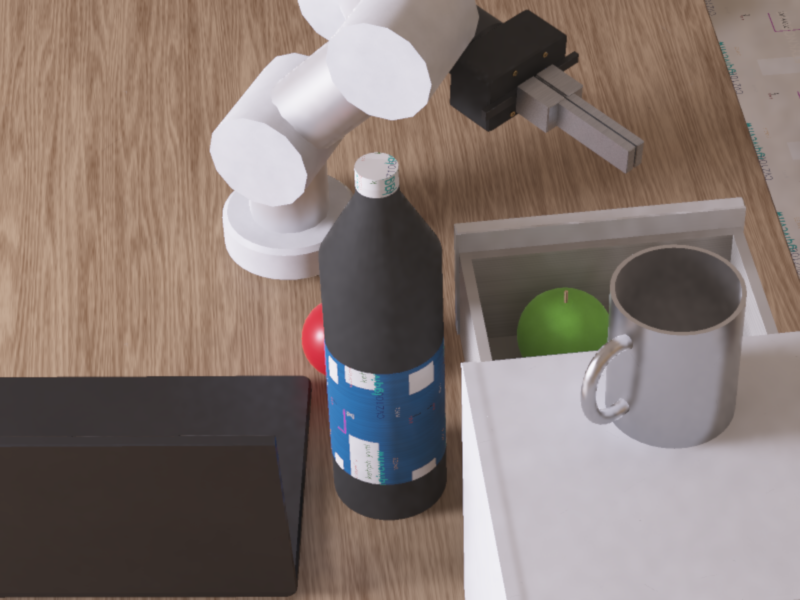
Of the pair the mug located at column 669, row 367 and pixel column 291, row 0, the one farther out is pixel column 291, row 0.
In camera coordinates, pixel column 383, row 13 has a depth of 1.71m.
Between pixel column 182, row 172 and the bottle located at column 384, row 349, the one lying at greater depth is pixel column 182, row 172.
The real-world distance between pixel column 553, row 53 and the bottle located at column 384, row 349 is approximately 0.34m.
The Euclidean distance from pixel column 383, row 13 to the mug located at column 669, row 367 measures 0.45m.
